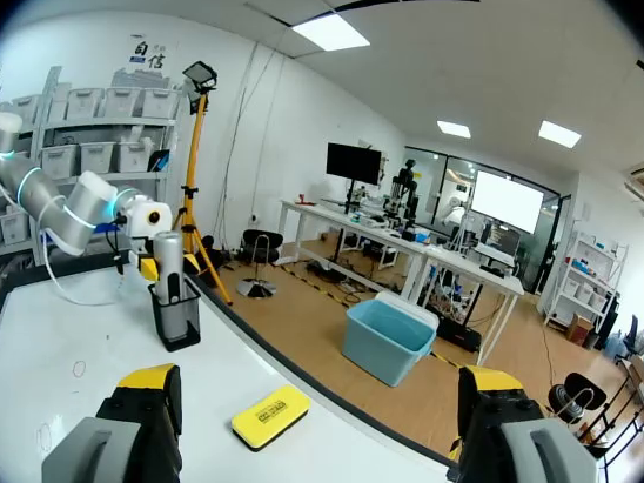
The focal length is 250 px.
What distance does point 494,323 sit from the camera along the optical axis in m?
1.670

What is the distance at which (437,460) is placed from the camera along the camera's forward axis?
21.8 centimetres

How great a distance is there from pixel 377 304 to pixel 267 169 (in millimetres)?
2154

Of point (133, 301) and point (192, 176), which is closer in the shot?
point (133, 301)

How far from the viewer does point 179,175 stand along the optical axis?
2119mm

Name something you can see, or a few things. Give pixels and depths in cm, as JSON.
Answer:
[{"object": "eraser", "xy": [269, 417], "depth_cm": 24.7}]

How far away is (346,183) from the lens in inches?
170.88

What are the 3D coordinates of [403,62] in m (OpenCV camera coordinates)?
(0.941, -2.108, 2.226)

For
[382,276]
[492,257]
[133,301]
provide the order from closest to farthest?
[133,301] → [492,257] → [382,276]

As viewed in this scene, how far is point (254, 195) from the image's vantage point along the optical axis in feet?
9.651

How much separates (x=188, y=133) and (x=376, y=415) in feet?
9.087

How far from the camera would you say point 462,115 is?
3149 mm

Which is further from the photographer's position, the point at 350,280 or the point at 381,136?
the point at 381,136

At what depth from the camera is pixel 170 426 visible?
4.9 cm

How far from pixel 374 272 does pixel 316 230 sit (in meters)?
1.282

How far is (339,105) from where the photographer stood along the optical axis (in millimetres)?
3576

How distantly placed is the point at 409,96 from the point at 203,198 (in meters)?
3.249

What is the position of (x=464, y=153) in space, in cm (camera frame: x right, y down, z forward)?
(322.5, -207.2, 472.2)
